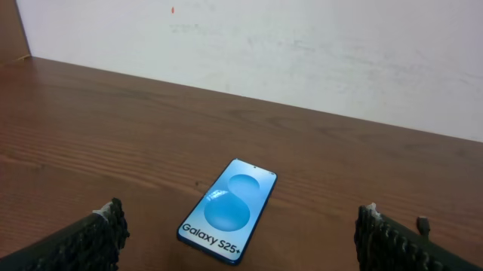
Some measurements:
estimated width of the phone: 3 inches.
